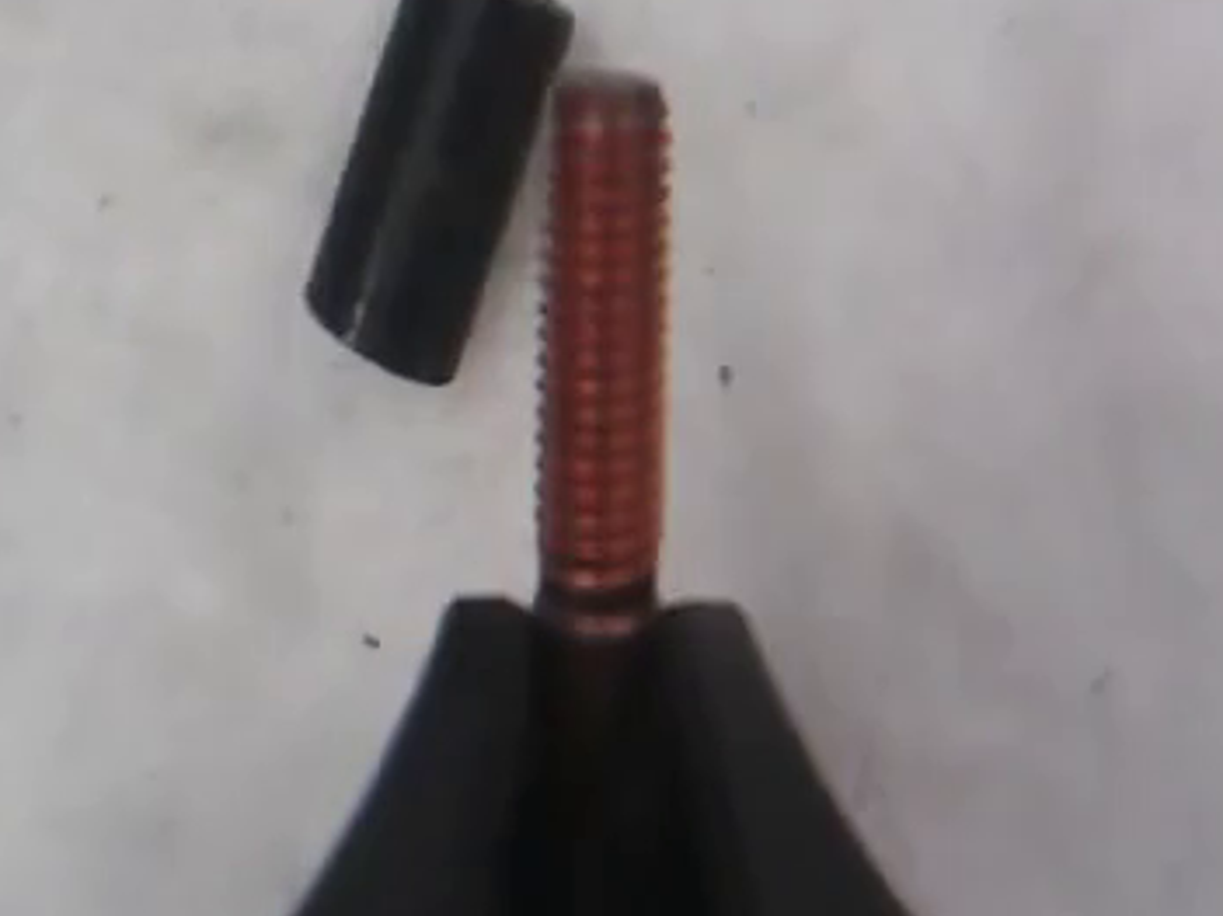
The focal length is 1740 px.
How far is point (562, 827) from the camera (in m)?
0.113
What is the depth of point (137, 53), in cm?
16.9
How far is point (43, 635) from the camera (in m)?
0.182
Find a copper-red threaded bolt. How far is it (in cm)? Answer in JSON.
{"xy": [608, 151], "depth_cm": 11.0}
